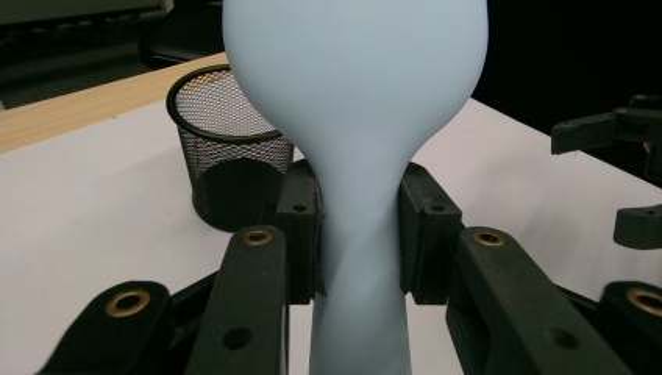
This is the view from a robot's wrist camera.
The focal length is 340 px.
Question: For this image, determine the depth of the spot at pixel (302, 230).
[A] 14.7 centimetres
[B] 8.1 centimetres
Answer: B

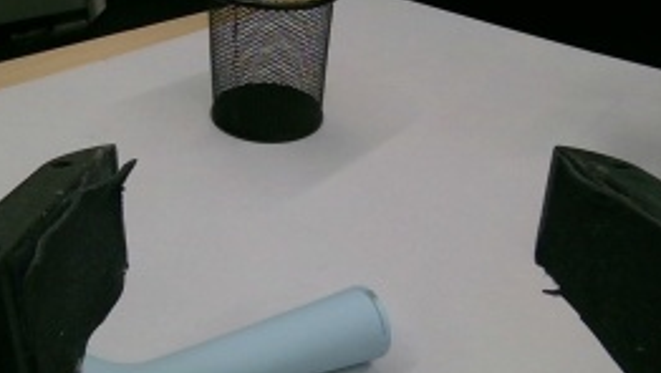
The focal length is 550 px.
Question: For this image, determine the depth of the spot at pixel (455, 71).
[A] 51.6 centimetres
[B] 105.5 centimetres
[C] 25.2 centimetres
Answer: A

